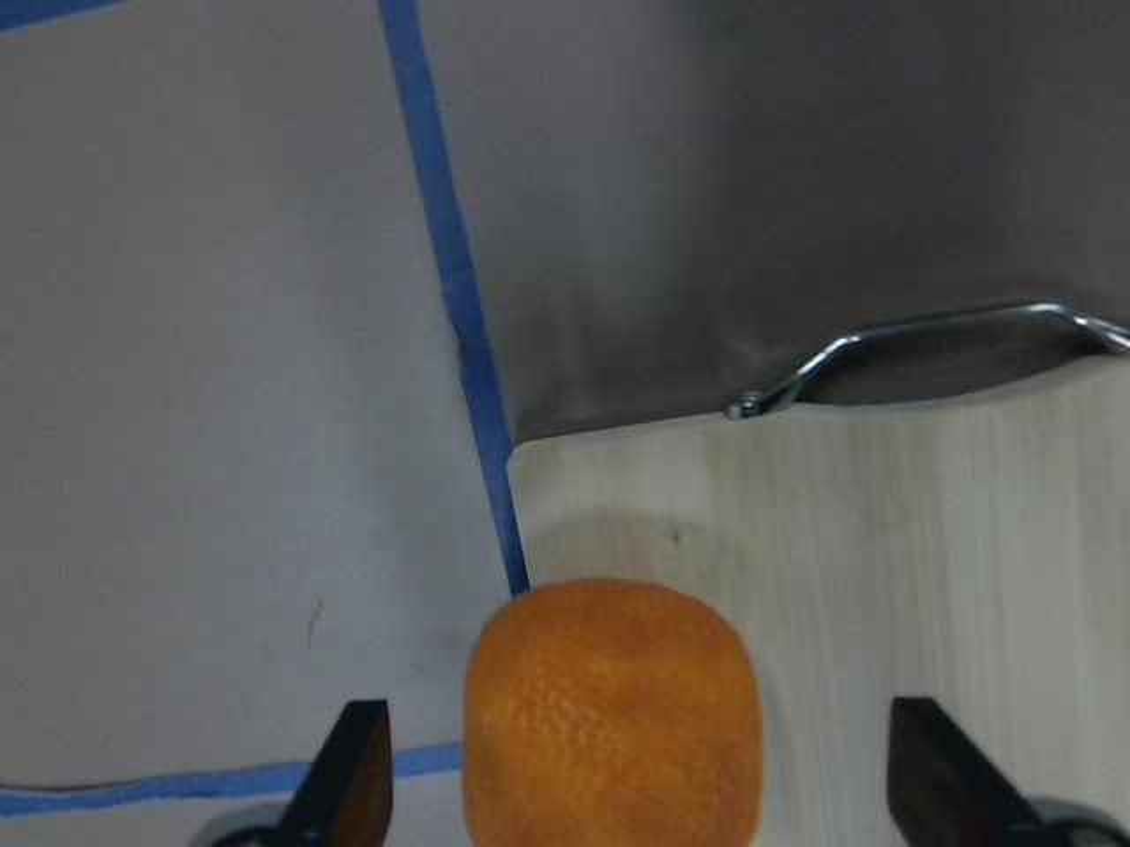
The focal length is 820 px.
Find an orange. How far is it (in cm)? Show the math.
Pixel: (613, 706)
Endpoints: (465, 712), (760, 712)
Apparent size = 760 - 465 = 295 px
Physical size ~ 6.3 cm
Distance from the camera = focal length * physical size / apparent size = 820 * 6.3 / 295 = 17.5 cm
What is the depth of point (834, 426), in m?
0.20
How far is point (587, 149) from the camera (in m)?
0.20
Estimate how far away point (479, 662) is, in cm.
18.0
